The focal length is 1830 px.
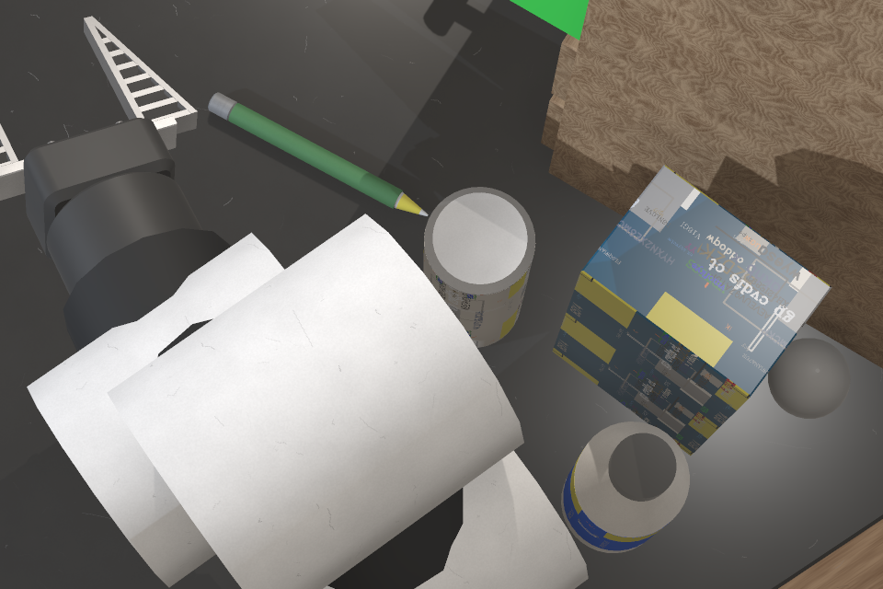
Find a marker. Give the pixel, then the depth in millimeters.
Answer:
(312, 154), 1003 millimeters

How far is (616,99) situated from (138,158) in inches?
8.88

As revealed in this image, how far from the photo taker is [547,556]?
753 millimetres

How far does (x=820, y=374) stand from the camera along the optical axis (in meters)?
0.95

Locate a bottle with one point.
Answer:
(624, 487)

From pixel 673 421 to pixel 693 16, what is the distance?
274 mm

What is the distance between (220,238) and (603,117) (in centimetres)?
19.6

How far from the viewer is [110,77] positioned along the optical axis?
0.92m

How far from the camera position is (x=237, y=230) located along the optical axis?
3.294ft

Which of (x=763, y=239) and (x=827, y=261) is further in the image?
(x=827, y=261)

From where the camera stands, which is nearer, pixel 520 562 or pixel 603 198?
pixel 520 562

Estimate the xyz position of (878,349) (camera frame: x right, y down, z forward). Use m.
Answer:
(0.231, 0.029, 0.965)

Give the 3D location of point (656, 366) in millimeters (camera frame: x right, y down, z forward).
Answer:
(102, 34, 867)

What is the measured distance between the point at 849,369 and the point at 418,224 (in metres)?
0.25

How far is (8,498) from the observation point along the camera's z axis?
0.97 metres

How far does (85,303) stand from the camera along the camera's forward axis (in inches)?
32.05

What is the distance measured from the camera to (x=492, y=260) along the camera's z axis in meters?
0.86

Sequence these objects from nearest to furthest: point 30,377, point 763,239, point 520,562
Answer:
point 520,562 → point 763,239 → point 30,377

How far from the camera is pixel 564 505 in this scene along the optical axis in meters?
0.95
